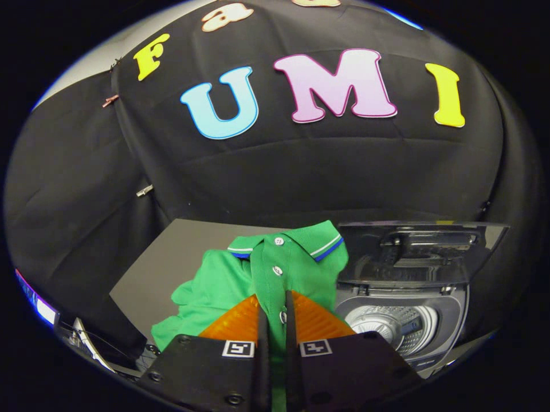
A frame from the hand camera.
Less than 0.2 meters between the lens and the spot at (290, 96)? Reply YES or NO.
NO
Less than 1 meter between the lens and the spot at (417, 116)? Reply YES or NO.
YES
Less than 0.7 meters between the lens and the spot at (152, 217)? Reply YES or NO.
NO
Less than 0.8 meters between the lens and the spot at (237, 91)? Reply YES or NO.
YES
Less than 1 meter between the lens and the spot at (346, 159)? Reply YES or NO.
YES
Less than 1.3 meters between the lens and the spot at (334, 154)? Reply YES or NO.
YES
